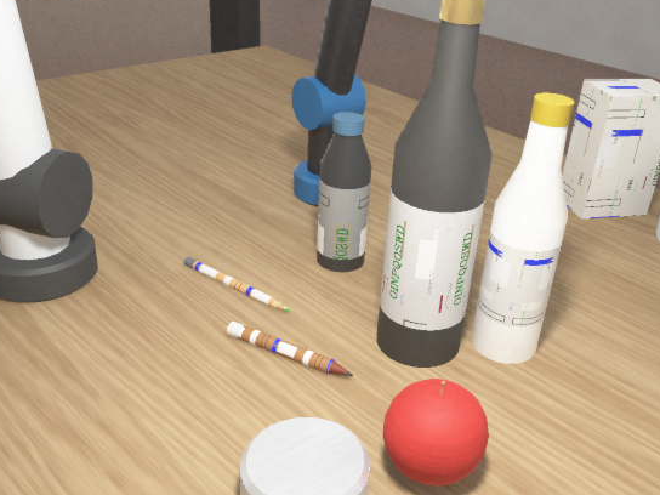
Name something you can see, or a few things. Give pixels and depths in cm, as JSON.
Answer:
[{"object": "can", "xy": [303, 481], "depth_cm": 45.0}, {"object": "box", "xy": [618, 146], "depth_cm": 82.7}, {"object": "bottle", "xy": [343, 197], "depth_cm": 69.4}]

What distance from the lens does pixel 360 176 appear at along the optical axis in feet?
2.26

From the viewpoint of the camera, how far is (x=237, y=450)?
0.52 m

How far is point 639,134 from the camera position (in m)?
0.83

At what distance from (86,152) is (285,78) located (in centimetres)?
45.7

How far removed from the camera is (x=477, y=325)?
2.046 ft

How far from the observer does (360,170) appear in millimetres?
686

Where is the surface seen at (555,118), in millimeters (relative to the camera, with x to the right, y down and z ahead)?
(168, -97, 519)

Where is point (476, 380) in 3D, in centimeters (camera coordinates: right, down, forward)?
(12.4, 11.3, 59.4)

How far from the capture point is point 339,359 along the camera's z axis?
2.009ft

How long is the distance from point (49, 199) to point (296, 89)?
0.31 meters

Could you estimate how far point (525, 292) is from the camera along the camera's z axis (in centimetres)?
57.8

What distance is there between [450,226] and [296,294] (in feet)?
0.70

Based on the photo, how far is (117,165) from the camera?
0.94 m

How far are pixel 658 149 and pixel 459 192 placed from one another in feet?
1.47
